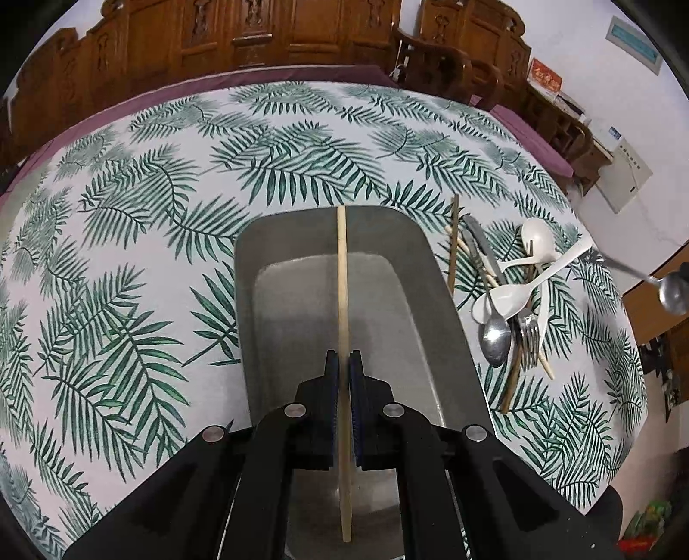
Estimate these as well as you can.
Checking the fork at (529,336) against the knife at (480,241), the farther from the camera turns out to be the knife.
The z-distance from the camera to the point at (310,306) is 19 centimeters.
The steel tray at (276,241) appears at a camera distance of 18 centimeters.
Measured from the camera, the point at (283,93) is 36 centimeters away.
